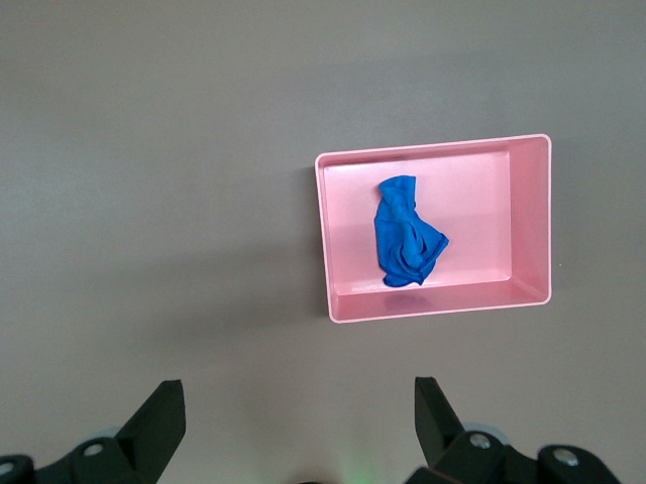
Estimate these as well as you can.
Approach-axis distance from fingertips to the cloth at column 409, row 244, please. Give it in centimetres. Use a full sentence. In the gripper's forward direction, the gap from the tips to the cloth at column 409, row 244 measures 42 cm.
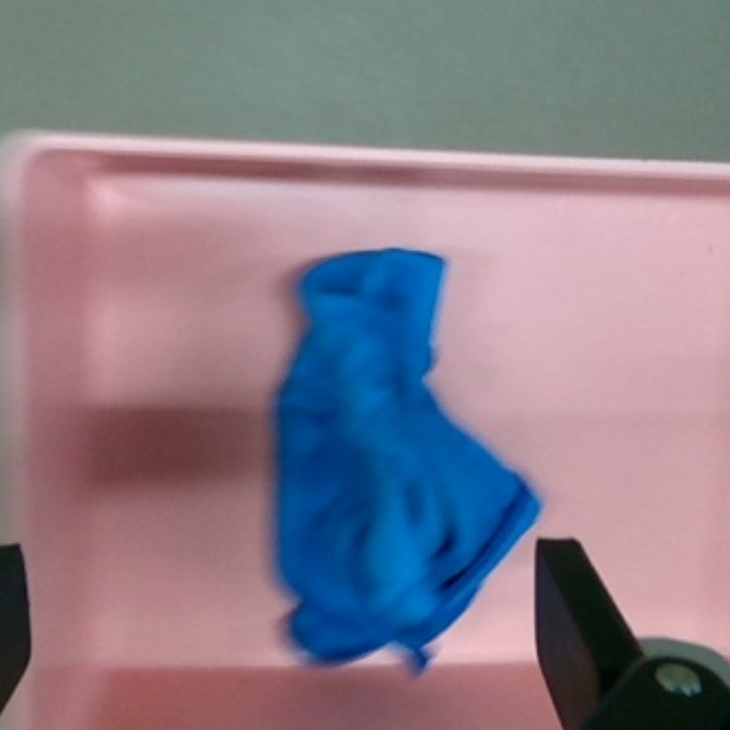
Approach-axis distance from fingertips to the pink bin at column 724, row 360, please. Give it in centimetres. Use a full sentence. In the gripper's forward direction, the gap from the tips to the pink bin at column 724, row 360 measures 21 cm.
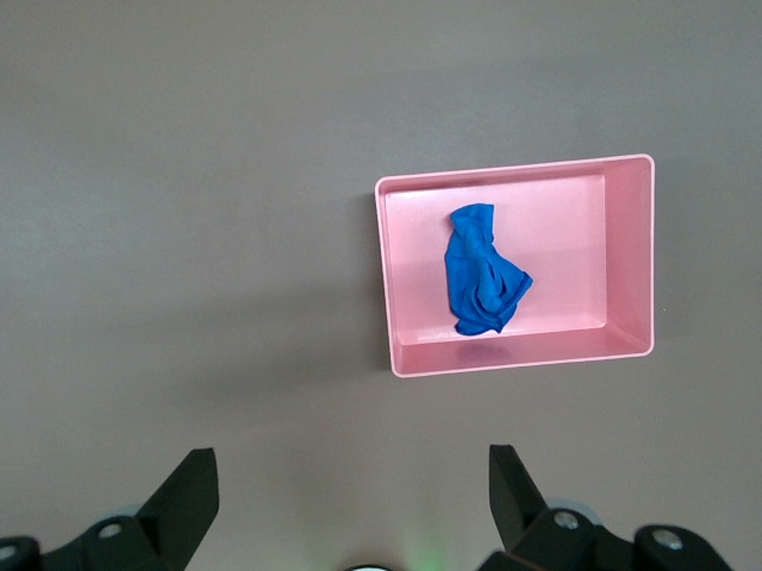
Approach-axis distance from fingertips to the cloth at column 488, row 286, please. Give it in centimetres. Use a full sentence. In the gripper's forward direction, the gap from the tips to the cloth at column 488, row 286 measures 42 cm.
